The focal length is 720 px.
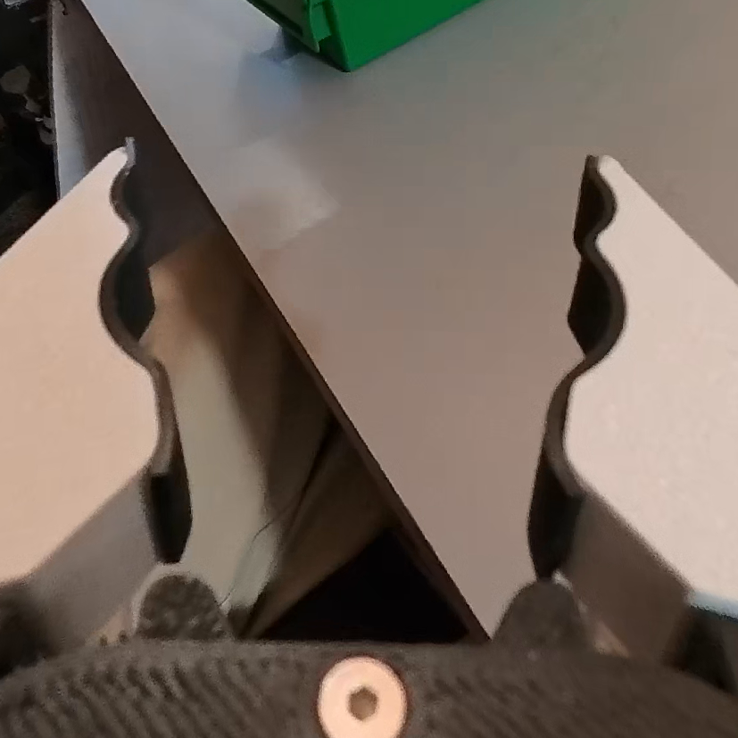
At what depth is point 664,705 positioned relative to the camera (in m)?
0.057

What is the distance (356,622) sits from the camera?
402 millimetres

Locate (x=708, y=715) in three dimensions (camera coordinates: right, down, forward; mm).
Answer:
(23, 22, 56)

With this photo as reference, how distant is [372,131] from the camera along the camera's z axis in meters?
0.335

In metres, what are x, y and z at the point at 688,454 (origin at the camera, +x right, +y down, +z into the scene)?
(0.032, 0.007, 0.076)

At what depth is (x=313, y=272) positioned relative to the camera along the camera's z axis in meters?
0.294

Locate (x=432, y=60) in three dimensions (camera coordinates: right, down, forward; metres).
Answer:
(0.033, -0.168, 0.357)

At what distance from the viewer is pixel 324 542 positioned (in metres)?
0.417

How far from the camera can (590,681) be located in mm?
58

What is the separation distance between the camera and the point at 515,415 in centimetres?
24.7

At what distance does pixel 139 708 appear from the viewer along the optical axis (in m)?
0.056

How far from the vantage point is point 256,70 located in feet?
1.243
